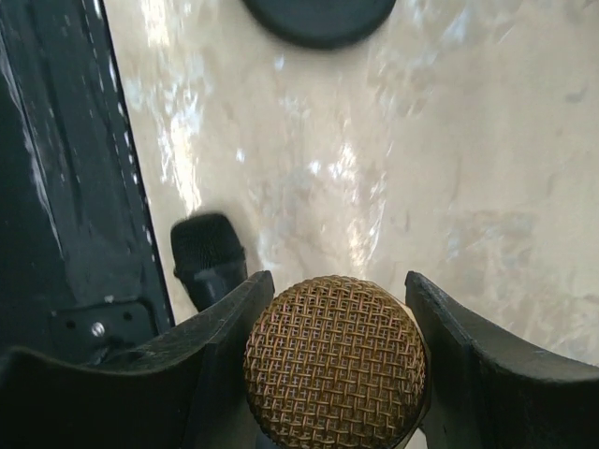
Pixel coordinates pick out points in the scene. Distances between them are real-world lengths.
the spot at pixel (538,326) ↔ the spot at pixel (197,154) distance: 31.7 cm.
direct distance the spot at pixel (247,194)–the spot at pixel (98,98): 11.7 cm.
more distant of the spot at pixel (401,340) / the spot at pixel (538,326): The spot at pixel (538,326).
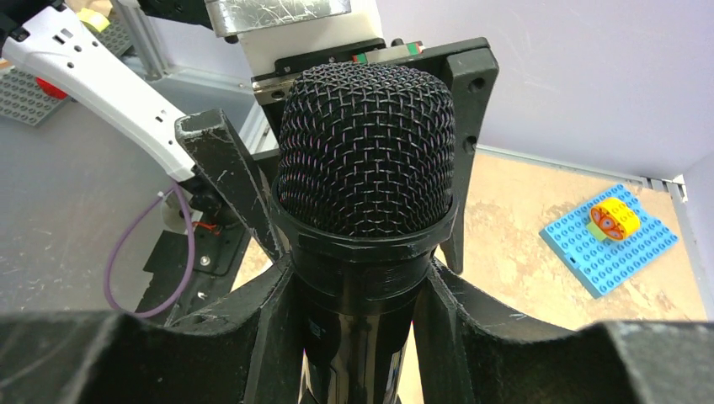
the spot at pixel (150,279) ↔ the spot at pixel (557,197) distance: 66.6 cm.
direct distance the spot at pixel (135,110)–the spot at pixel (615,367): 45.8 cm.
more distant of the spot at pixel (150,279) / the spot at pixel (615,367): The spot at pixel (150,279).
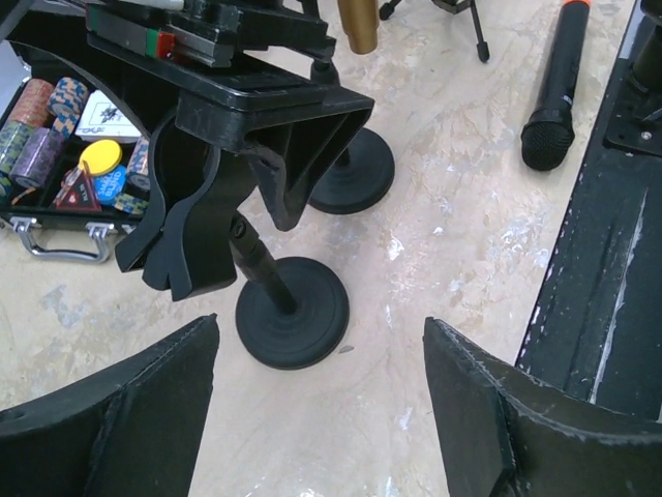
the spot at pixel (618,179) ↔ the spot at pixel (66,211) distance: 57.2 cm.
direct distance the spot at pixel (119,393)–the spot at pixel (544,174): 46.6 cm.
more distant of the spot at pixel (618,179) / the spot at pixel (304,40): The spot at pixel (618,179).
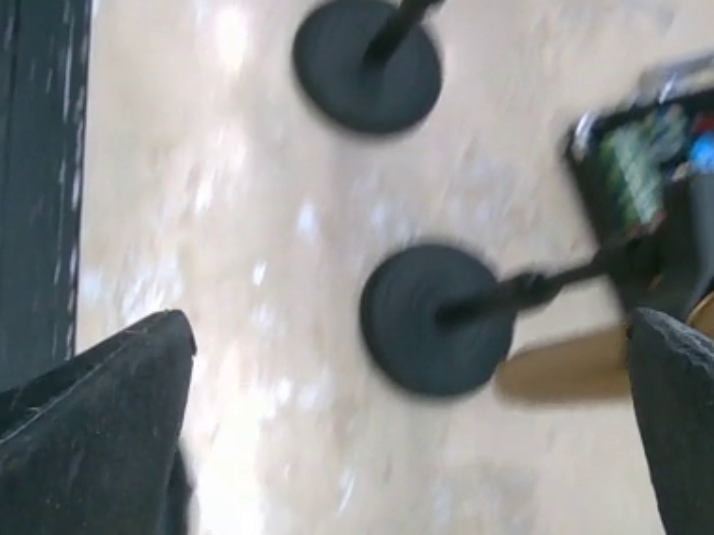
the spot at pixel (126,276) ↔ the spot at pixel (53,284) distance: 4.1 cm.
direct distance the spot at pixel (404,333)–the spot at pixel (609,70): 28.6 cm.
more distant of the spot at pixel (690,96) / the spot at pixel (53,284): The spot at pixel (690,96).
